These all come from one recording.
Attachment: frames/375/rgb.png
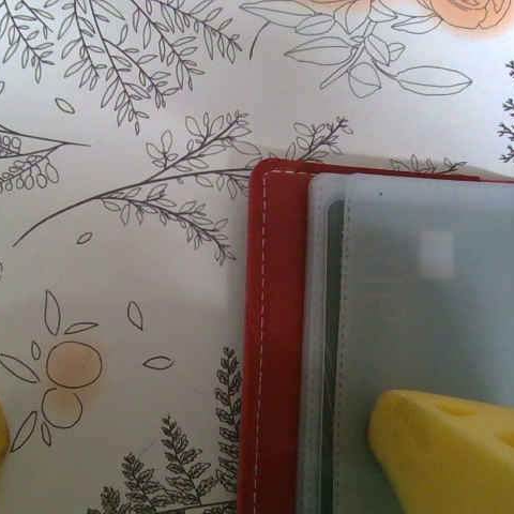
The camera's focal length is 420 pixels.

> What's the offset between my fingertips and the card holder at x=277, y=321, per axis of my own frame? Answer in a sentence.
The hand-frame displacement from the fingertips to the card holder at x=277, y=321 is 1.6 centimeters right, 1.7 centimeters up and 1.0 centimeters forward.
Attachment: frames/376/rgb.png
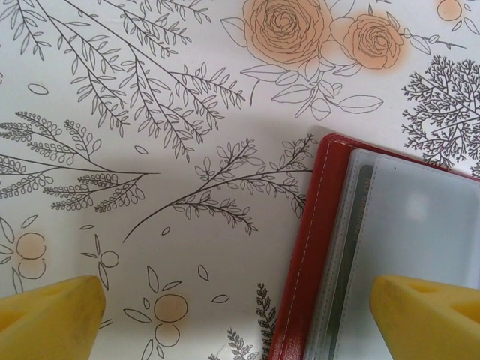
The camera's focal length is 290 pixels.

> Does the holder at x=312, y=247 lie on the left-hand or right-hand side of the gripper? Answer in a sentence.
To bring the tool in line with the holder at x=312, y=247, nudge it right.
